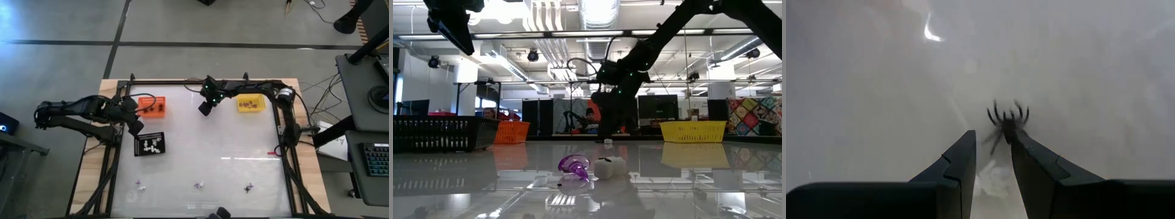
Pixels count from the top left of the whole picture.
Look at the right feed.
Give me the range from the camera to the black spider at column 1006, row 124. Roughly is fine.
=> Maybe 12 centimetres.
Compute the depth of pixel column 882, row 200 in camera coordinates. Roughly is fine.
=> The depth is 3 centimetres.
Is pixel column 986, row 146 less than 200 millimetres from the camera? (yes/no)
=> yes
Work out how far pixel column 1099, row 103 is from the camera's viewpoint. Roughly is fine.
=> Looks like 11 centimetres.
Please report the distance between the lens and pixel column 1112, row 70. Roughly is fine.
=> Pixel column 1112, row 70 sits about 10 centimetres away.
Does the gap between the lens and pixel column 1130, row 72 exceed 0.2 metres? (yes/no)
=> no
